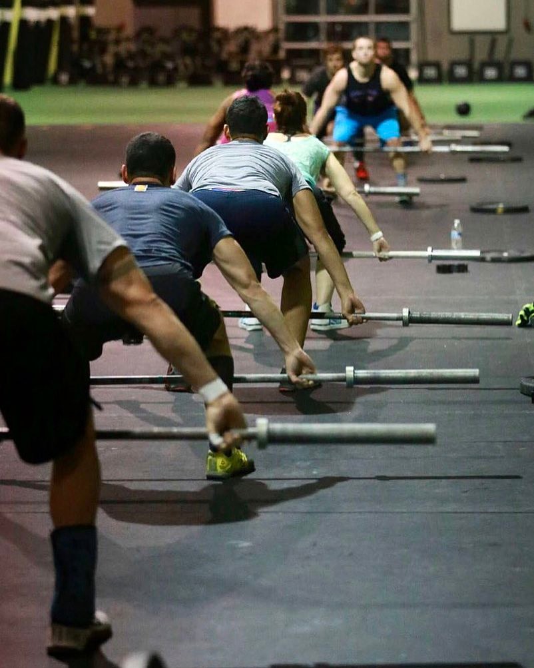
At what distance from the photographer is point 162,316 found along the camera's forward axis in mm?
6988

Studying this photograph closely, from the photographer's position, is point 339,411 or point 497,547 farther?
point 339,411

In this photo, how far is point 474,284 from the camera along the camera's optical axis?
723 inches

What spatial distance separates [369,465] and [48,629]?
127 inches

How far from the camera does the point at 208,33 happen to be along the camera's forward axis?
59562mm

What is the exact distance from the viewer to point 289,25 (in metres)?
61.3

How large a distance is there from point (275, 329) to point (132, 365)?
409 centimetres

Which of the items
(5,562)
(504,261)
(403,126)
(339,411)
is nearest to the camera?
(5,562)

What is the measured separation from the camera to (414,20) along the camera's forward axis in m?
60.8

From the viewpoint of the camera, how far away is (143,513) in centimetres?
939

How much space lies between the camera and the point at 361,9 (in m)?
61.2

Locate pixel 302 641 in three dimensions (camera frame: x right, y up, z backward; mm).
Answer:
(91, -784, -7160)

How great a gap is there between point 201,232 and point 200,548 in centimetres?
168

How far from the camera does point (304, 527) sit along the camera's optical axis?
29.6 ft

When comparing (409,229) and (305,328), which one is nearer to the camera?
(305,328)

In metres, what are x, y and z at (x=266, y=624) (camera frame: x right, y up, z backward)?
(0.00, -0.77, -7.39)

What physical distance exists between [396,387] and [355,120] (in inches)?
520

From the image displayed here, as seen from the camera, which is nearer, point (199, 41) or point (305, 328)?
point (305, 328)

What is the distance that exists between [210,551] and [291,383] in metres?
1.80

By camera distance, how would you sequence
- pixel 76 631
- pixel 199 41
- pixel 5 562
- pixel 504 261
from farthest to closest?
pixel 199 41, pixel 504 261, pixel 5 562, pixel 76 631

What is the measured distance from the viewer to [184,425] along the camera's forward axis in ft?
38.0

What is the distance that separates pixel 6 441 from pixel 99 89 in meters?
49.1

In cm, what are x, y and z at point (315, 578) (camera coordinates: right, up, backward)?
(14, -71, -809)
